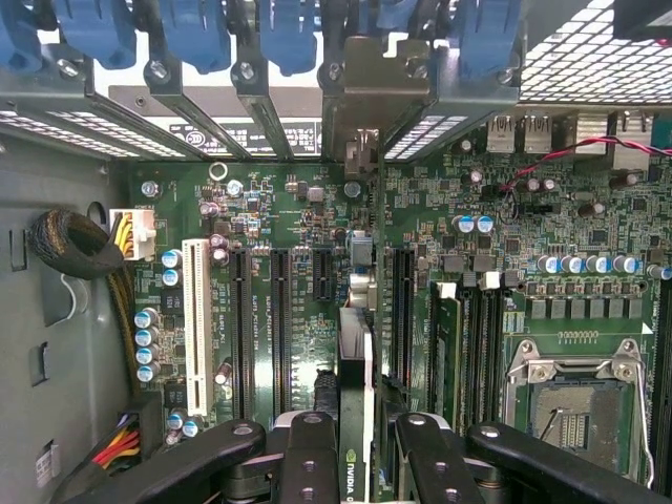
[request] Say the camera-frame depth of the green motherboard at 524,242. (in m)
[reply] The depth is 0.212 meters.
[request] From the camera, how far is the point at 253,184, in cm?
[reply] That's 20.5 centimeters.
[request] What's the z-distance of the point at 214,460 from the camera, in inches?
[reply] Close to 3.5 inches.
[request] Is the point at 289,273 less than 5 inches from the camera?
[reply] no
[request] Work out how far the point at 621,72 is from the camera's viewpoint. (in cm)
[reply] Estimated at 13.6 centimeters.
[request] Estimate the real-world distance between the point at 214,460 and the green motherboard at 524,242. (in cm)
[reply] My estimate is 18.2 centimeters.
